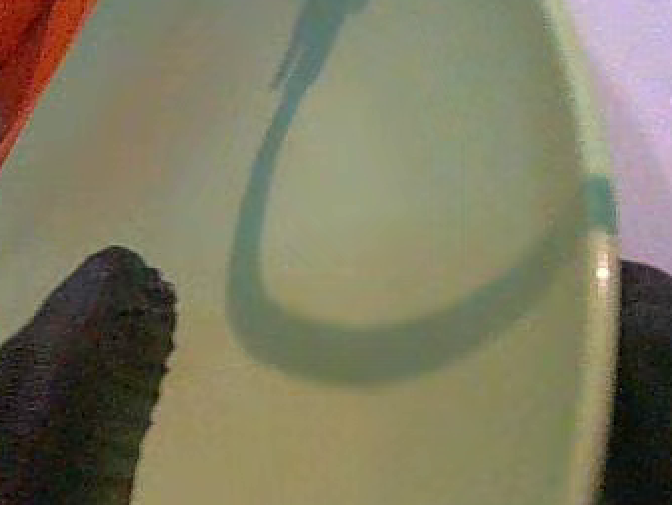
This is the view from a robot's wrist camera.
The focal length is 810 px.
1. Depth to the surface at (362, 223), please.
Roughly 13.8 centimeters.
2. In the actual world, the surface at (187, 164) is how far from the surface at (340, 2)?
Roughly 5.6 centimeters.
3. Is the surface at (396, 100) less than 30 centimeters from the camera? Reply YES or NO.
YES.
